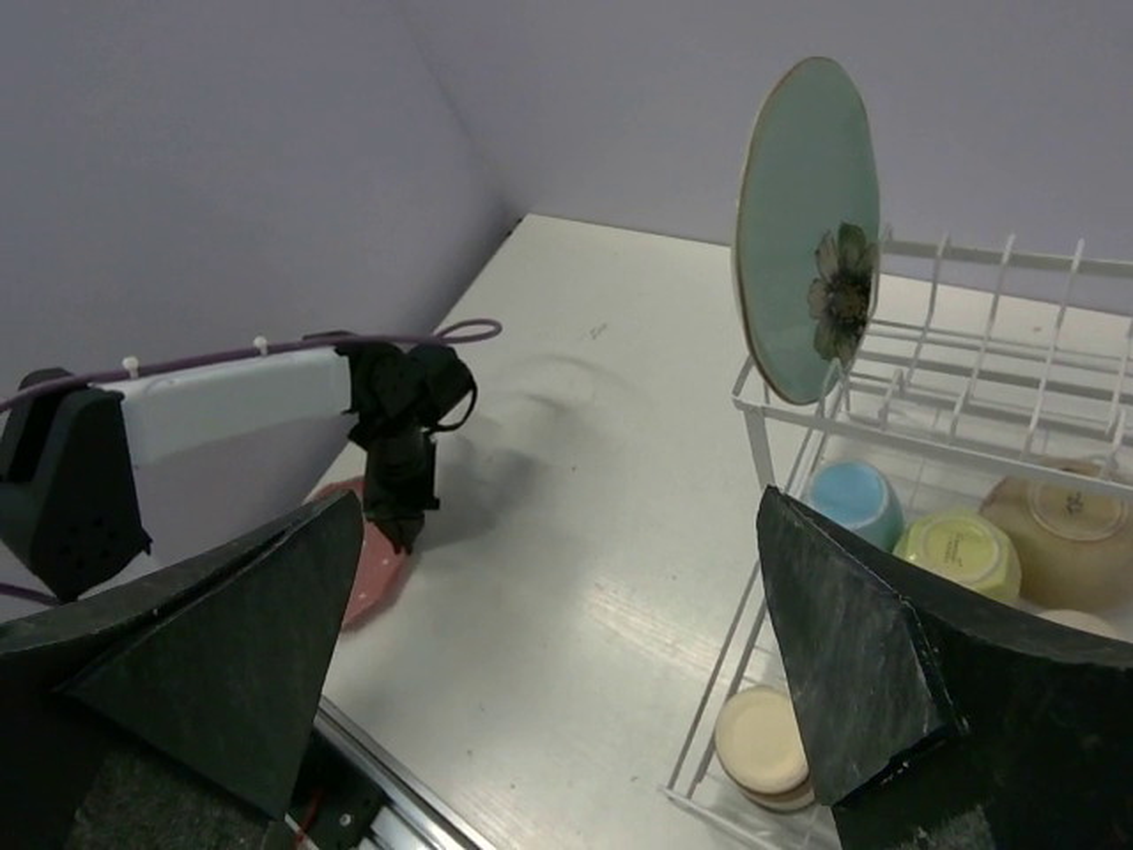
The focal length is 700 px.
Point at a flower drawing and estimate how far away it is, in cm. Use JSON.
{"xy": [840, 293], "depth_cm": 47.6}
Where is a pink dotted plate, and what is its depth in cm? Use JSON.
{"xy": [379, 565], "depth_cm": 79.5}
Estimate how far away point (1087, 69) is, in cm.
50.8
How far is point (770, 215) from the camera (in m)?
0.377
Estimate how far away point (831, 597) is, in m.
0.105
